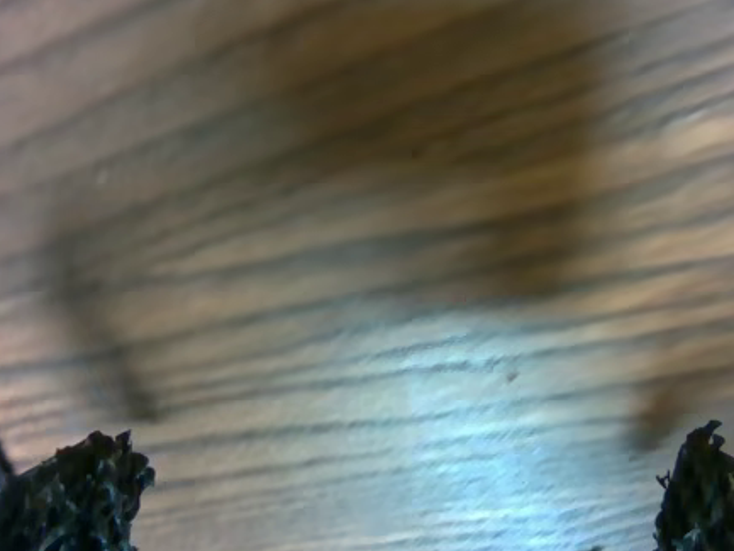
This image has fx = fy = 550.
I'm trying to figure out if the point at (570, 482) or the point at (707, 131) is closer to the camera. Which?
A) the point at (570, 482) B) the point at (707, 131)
B
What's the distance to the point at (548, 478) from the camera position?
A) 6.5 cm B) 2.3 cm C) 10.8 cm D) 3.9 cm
C
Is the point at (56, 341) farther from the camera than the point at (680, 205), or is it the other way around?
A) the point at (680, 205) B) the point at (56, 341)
B
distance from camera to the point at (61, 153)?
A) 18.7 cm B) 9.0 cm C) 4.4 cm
B
